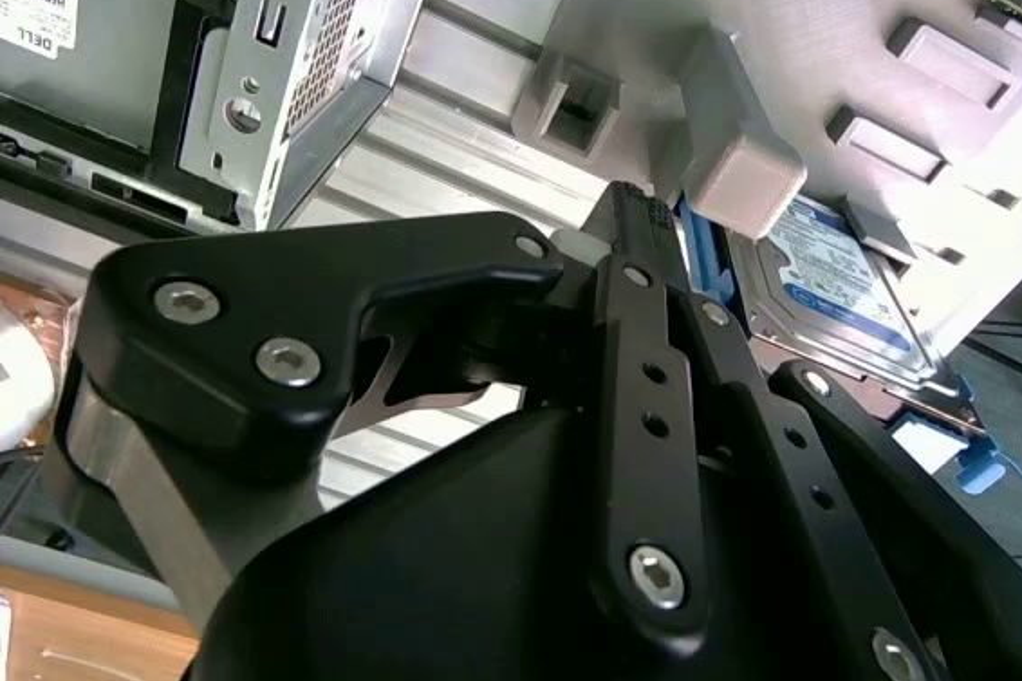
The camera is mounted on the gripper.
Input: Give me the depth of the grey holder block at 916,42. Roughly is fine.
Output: The estimated depth of the grey holder block at 916,42 from the camera is 0.31 metres.
